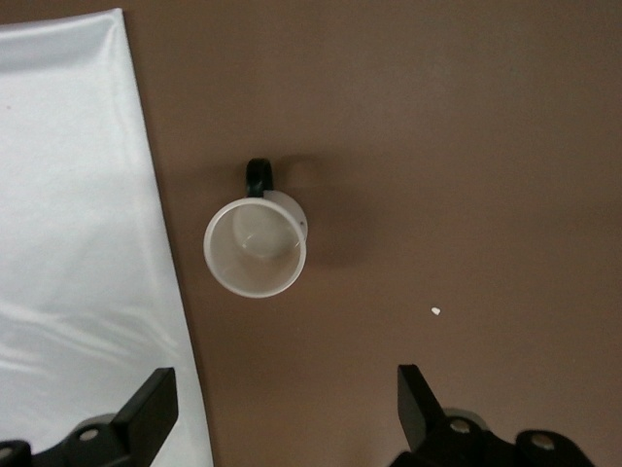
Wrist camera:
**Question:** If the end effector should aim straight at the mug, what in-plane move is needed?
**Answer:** left by 0.052 meters / up by 0.025 meters

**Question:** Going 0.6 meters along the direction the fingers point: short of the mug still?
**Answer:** no

